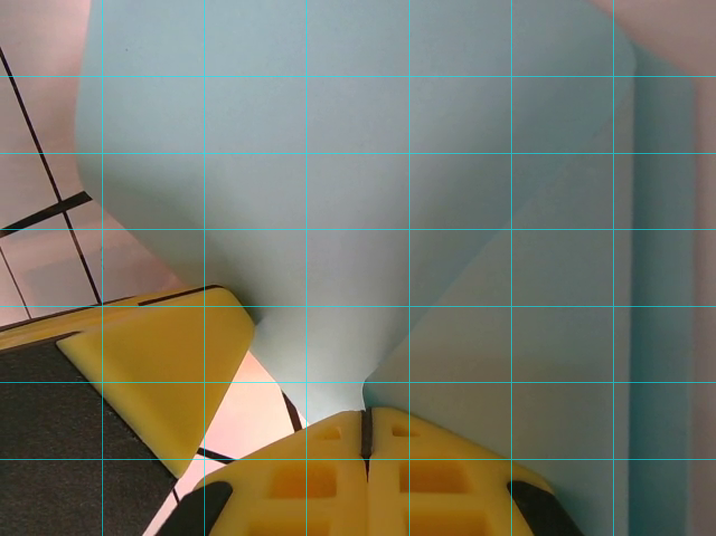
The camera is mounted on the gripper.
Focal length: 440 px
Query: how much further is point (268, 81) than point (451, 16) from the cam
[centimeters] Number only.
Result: 2.4
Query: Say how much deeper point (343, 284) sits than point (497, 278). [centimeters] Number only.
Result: 2.2
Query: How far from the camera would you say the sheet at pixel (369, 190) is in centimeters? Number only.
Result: 8.4
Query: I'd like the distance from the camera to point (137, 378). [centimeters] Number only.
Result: 8.5
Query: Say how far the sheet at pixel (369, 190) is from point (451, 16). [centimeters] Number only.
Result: 3.1
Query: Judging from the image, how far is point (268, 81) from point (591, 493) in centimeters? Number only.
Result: 9.4
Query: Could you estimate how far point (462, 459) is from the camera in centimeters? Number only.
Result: 6.9
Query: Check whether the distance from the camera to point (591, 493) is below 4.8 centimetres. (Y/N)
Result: N
